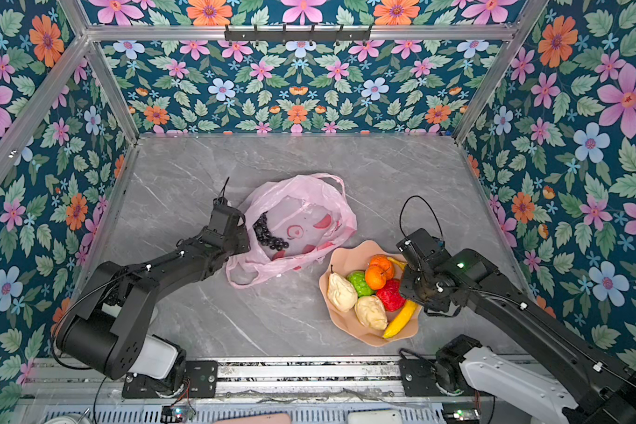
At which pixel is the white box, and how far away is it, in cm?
(388, 418), 68.9 cm
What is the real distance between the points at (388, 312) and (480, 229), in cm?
41.5
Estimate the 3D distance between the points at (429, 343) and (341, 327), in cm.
22.6
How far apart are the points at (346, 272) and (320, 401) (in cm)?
29.3
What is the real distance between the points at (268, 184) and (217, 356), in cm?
44.3
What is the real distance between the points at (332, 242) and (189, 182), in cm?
50.2
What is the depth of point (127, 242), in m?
0.97
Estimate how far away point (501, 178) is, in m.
1.06
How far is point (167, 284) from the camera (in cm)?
54.6
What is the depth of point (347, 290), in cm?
80.0
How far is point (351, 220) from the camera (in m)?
0.93
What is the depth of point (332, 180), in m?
0.98
